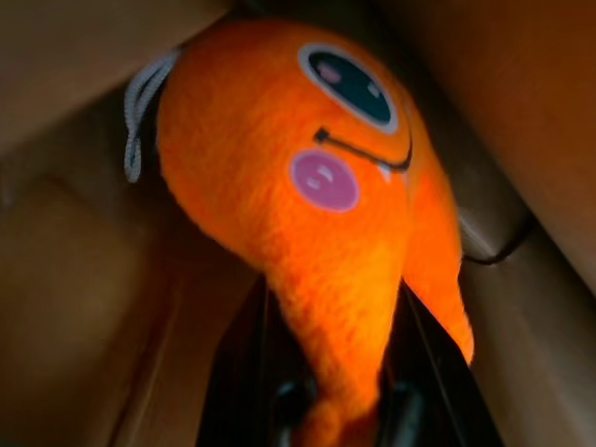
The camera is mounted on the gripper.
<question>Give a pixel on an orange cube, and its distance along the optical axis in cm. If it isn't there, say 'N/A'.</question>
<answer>N/A</answer>
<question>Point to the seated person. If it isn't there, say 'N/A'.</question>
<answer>N/A</answer>
